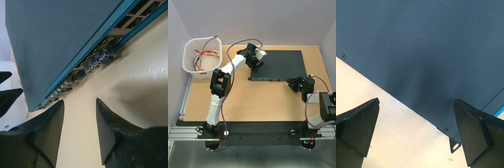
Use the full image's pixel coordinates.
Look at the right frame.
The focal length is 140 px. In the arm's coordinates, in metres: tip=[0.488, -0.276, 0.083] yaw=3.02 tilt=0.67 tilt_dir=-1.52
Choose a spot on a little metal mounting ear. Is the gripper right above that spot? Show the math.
Little metal mounting ear: pixel (455, 145)
Going straight down, the gripper lands at: (418, 95)
Error right in the picture ≈ 0.049 m
Error up in the picture ≈ -0.075 m
Picture right, in the arm's axes = (cos(yaw), sin(yaw)) = (cos(3.02), sin(3.02)) = (-0.993, 0.121)
Picture up, in the arm's axes = (-sin(yaw), cos(yaw)) = (-0.121, -0.993)
Move = error right × picture right + error up × picture up = 0.049 × (-0.993, 0.121) + (-0.075) × (-0.121, -0.993) = (-0.040, 0.080) m
Target = tip + move = (0.488, -0.276) + (-0.040, 0.080) = (0.448, -0.196) m
Length of the move = √((-0.040)² + 0.080²) = 0.089 m
Lined up (within 0.02 m)? 0.089 ≥ 0.02, so no
